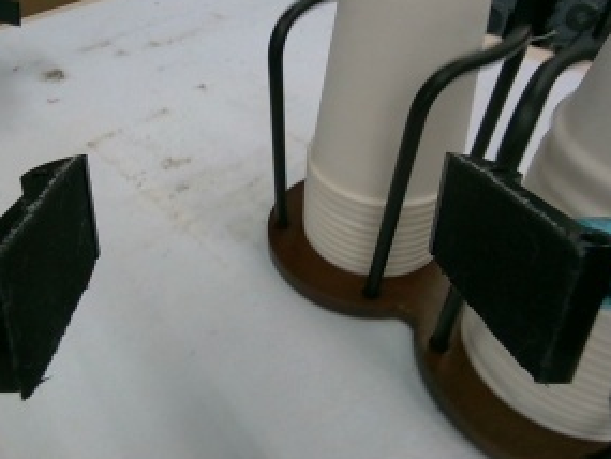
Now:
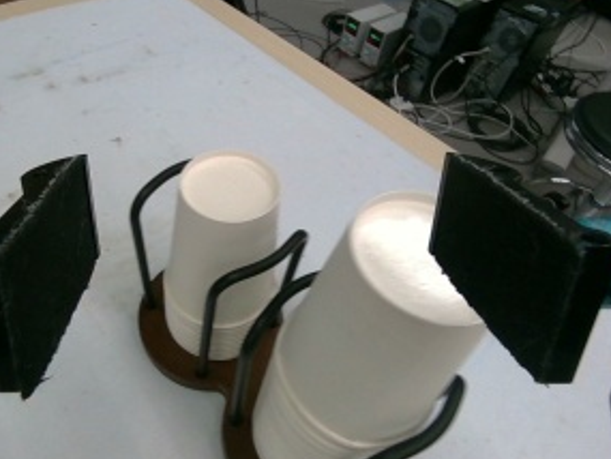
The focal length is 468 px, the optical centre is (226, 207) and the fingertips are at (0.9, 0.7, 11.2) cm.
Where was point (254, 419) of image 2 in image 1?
[467, 342]
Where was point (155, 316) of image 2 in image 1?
[291, 236]
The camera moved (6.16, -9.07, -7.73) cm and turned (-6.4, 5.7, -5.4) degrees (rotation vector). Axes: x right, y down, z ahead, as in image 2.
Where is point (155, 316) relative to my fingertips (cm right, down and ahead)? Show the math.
Same point in image 1: (291, 236)
Lens distortion: small
Without the rotation = (291, 236) rotated by (6.4, -5.7, 5.4) degrees = (243, 187)
Disparity in y = 187 − 316 = -129 px
Pixels from centre = 187 − 207 = -20 px
Depth = (focal length × move down − pixels from centre × move ahead) ÷ disparity = (468 × (-9.07) − (-20) × (-7.73)) ÷ (-129) = (-4244.76 − 154.6) ÷ (-129) = -4399.36 ÷ (-129) = 34.1 cm
Right of the camera = (x − centre x) × depth ÷ focal length = (155 − 226) × 34.1 ÷ 468 = -5.2 cm
Down from the camera = (y − centre y) × depth ÷ focal length = (316 − 207) × 34.1 ÷ 468 = 7.9 cm
From the fingertips = (right, down, depth) − fingertips = (-5.2, 7.9, 34.1) − (0.9, 0.7, 11.2) = (-6.1, 7.2, 22.9) cm
If I closed now, would that point be between the fingertips? no
